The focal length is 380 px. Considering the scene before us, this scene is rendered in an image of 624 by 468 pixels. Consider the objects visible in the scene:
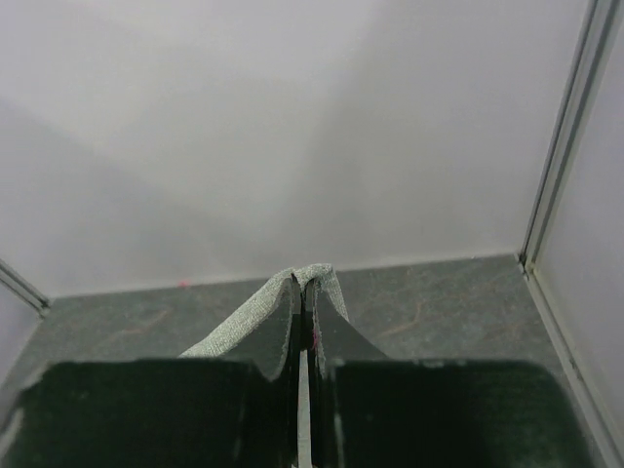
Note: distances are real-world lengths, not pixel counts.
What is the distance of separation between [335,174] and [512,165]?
30.3 centimetres

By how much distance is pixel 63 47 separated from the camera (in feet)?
1.796

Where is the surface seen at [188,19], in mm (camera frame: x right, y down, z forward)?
(-165, -293, 512)

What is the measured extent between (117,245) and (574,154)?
0.893m

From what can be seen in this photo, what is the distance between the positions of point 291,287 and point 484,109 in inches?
22.32

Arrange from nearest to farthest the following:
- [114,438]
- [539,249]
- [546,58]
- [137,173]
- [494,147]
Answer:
1. [114,438]
2. [546,58]
3. [494,147]
4. [137,173]
5. [539,249]

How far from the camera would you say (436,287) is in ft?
2.508

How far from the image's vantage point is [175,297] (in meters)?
0.887

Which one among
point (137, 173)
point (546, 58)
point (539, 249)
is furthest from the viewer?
point (539, 249)

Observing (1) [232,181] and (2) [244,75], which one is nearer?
(2) [244,75]

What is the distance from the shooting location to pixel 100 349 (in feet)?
2.709

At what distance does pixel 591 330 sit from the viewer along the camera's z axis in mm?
584

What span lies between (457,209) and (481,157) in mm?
116

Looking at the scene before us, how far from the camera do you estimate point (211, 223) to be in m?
0.784

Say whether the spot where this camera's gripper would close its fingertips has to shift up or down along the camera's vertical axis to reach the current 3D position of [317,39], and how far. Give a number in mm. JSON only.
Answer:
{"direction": "up", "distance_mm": 291}

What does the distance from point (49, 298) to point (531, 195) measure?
1.159 m

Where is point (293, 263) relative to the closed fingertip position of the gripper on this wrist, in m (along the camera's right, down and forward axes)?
(-0.034, 0.044, 0.707)

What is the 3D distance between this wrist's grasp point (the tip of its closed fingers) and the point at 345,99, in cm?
49.3

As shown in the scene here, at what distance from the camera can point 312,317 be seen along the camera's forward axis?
0.340 ft

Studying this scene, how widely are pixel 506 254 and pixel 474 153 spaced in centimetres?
26.6

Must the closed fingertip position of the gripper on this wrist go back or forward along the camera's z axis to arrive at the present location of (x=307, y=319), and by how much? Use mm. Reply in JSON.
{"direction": "back", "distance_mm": 46}

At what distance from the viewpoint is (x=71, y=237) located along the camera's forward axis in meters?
0.834

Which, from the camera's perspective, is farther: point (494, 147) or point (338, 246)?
point (338, 246)

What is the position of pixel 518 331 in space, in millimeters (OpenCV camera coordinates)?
(367, 170, 667)

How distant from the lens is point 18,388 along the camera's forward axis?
0.799 metres

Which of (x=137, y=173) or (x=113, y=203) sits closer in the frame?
(x=137, y=173)

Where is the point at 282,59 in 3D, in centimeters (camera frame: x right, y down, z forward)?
(-4.0, -25.1, 54.5)
